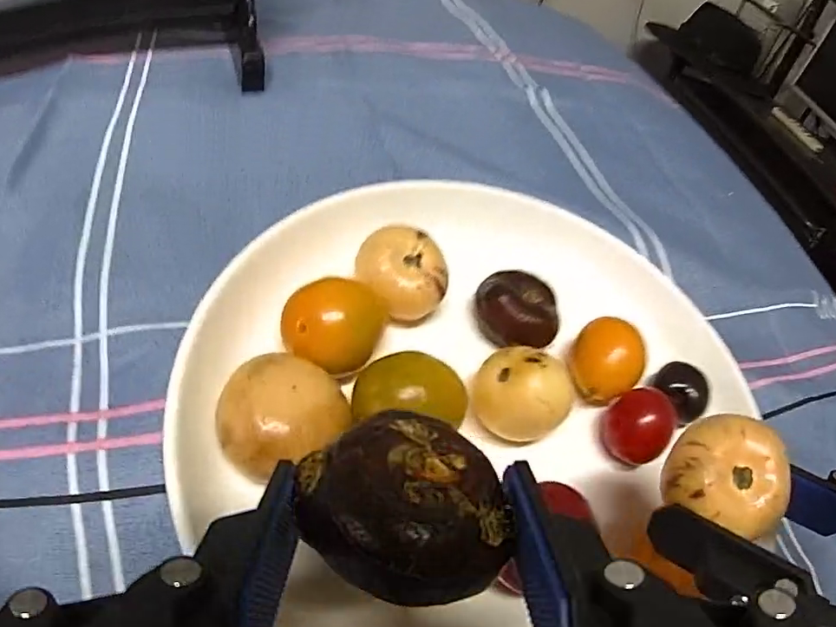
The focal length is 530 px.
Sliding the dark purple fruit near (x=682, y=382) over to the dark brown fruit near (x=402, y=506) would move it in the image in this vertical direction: down.
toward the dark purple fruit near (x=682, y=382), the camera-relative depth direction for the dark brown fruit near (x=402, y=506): farther
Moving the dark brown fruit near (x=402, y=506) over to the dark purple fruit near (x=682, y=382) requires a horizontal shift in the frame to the right.
